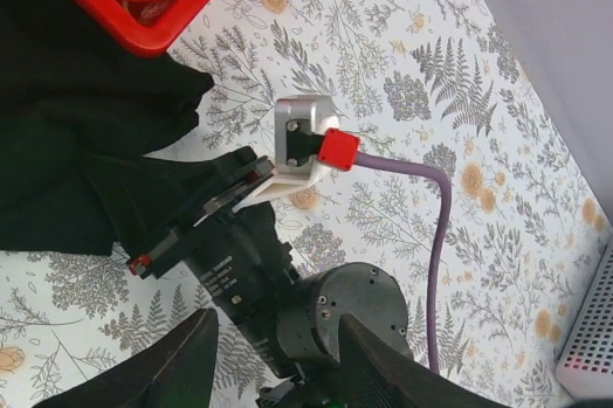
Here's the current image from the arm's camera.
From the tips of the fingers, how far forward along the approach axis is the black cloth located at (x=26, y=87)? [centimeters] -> 18.1
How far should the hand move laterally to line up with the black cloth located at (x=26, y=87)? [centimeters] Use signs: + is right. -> -15.5
